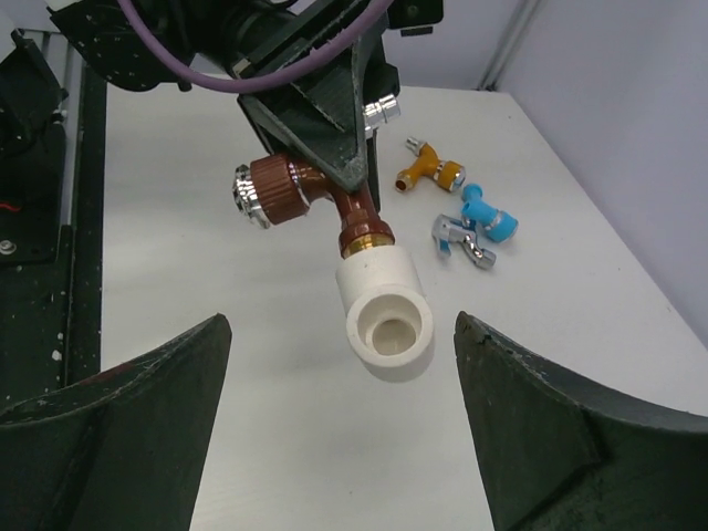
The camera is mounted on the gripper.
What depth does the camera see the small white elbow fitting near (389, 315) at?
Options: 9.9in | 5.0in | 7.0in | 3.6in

7.0in

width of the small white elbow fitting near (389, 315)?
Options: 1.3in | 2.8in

1.3in

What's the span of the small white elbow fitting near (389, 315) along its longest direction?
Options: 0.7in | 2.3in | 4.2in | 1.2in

2.3in

